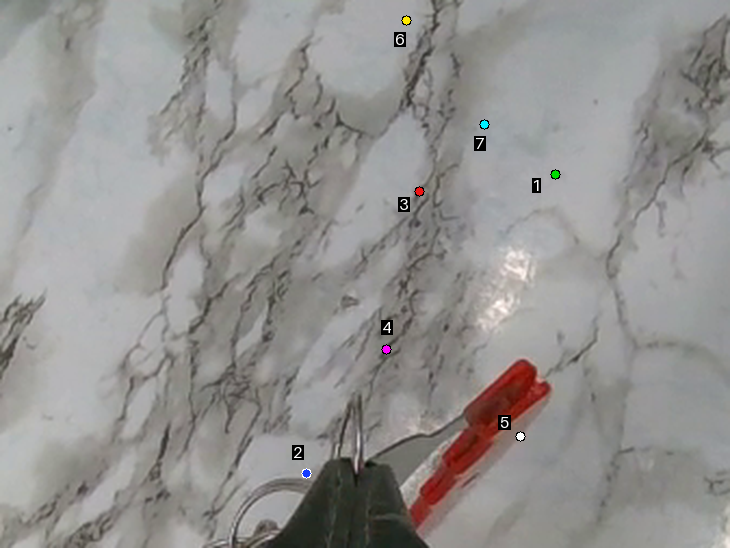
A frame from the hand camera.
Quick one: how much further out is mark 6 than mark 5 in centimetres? 7.8 centimeters
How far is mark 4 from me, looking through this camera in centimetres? 31.6 centimeters
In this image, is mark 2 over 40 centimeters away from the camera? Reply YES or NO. NO
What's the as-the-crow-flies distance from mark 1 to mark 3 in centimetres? 5.5 centimeters
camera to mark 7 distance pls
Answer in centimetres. 35.5 centimeters
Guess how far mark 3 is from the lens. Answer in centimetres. 34.3 centimeters
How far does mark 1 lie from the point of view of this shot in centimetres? 34.4 centimeters
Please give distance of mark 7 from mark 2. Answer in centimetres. 15.9 centimeters
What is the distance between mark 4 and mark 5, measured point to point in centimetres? 5.9 centimeters
